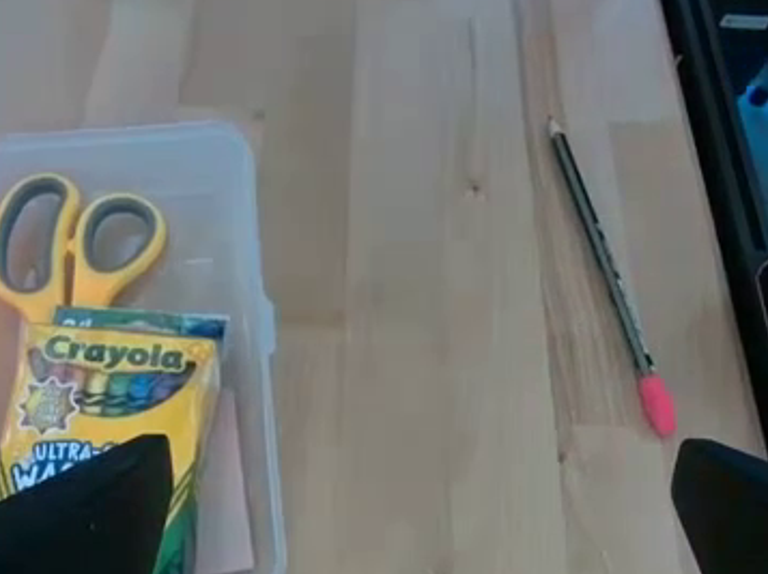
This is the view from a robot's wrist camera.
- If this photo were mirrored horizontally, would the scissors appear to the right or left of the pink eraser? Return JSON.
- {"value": "right"}
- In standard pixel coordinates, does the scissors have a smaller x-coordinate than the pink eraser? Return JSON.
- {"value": "yes"}
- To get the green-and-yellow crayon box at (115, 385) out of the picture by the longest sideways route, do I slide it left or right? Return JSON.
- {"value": "right"}
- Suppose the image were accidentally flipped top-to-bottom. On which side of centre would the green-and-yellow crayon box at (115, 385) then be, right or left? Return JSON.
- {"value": "left"}
